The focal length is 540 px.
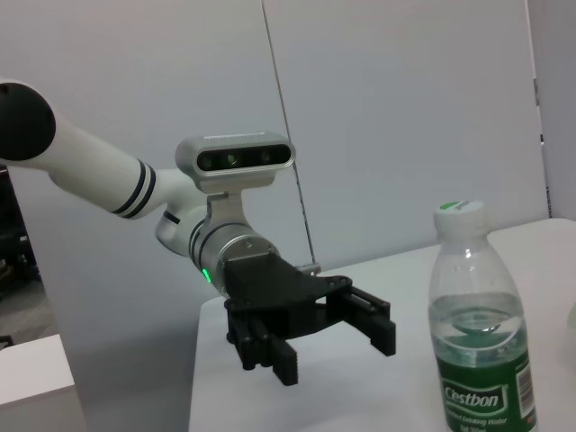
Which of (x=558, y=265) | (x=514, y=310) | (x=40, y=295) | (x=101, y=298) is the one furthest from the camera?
(x=40, y=295)

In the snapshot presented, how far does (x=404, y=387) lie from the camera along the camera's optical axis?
19.28 inches

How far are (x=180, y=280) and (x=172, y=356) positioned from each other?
0.124m

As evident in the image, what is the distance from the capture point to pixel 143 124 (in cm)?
77.8

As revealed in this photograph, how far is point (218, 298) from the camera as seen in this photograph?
32.92 inches

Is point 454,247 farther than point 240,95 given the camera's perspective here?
No

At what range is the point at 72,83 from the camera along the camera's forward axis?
2.464 ft

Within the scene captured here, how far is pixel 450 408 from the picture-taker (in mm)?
364

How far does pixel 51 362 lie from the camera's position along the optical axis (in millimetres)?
1025

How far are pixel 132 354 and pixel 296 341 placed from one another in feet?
1.095

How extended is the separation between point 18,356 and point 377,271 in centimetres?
74.5

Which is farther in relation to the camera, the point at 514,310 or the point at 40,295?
the point at 40,295

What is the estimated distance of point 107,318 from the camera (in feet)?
2.700

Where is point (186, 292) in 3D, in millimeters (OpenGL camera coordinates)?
(-165, -115, -837)

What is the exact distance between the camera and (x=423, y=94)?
33.36 inches

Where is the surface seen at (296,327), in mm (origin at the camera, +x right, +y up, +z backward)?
(2, -76, -375)

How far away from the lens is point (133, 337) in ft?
2.742

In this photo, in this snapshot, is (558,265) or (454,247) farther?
(558,265)

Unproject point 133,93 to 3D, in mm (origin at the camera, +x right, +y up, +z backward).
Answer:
(-224, 174, -767)

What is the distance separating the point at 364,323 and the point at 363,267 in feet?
1.527

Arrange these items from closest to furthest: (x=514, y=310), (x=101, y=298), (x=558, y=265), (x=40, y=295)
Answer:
(x=514, y=310)
(x=558, y=265)
(x=101, y=298)
(x=40, y=295)

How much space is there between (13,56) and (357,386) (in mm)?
611

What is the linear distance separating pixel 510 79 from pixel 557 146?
0.128 m
